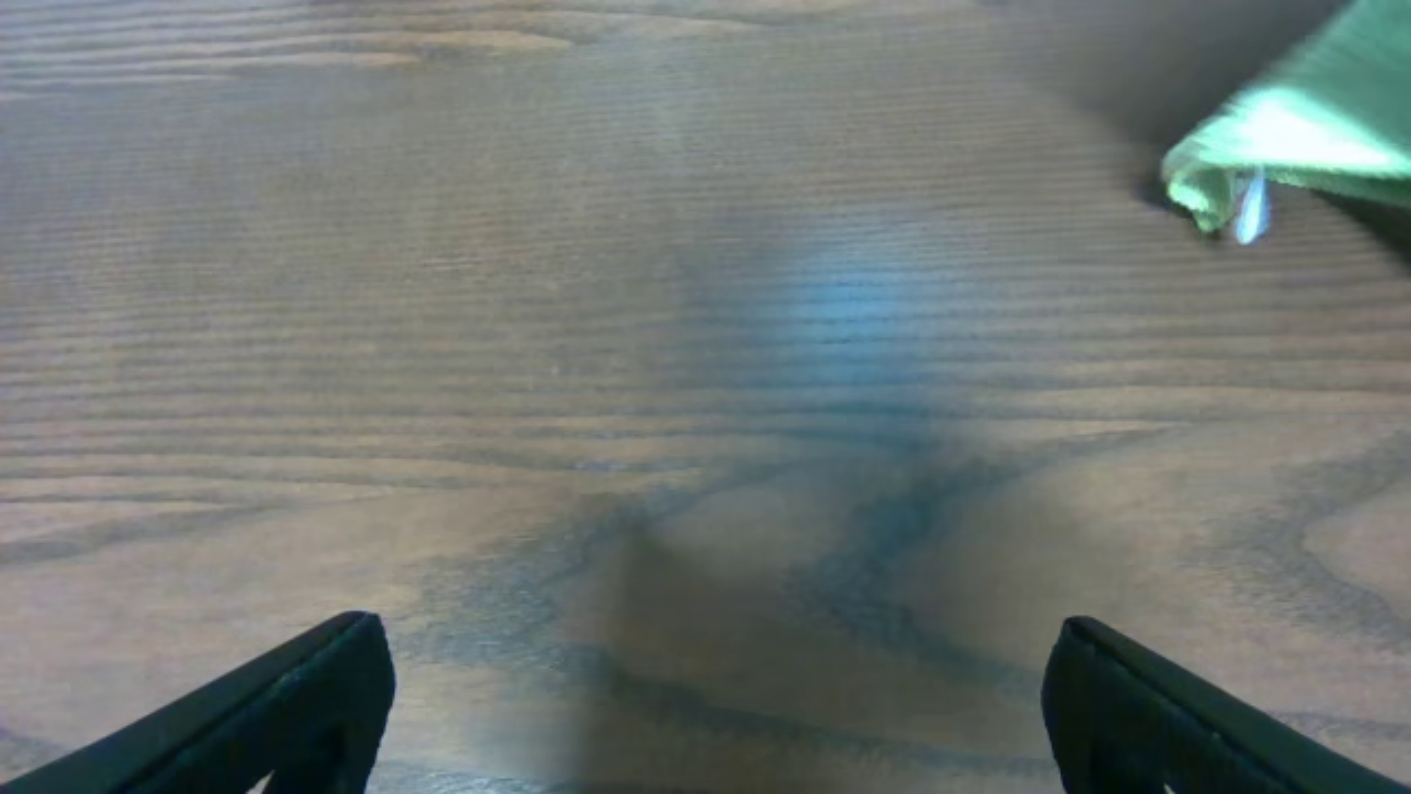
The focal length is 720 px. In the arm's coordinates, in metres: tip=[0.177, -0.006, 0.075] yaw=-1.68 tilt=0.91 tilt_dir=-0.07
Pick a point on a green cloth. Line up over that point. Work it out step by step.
Green cloth: pixel (1310, 124)
Where the gripper would land: (724, 697)
Gap right in the image: about 0.177 m
Gap up in the image: about 0.156 m
Image right, in the arm's axes = (cos(yaw), sin(yaw)) = (cos(-1.68), sin(-1.68)) = (-0.109, -0.994)
Image up, in the arm's axes = (-sin(yaw), cos(yaw)) = (0.994, -0.109)
Move = gap right * image right + gap up * image up = 0.177 * (-0.109, -0.994) + 0.156 * (0.994, -0.109) = (0.136, -0.193) m
Goal = tip + move = (0.177, -0.006) + (0.136, -0.193) = (0.313, -0.199) m
Distance to move = sqrt(0.136^2 + (-0.193)^2) = 0.236 m
Lined up before moving (within 0.02 m)? 0.236 >= 0.02, so no
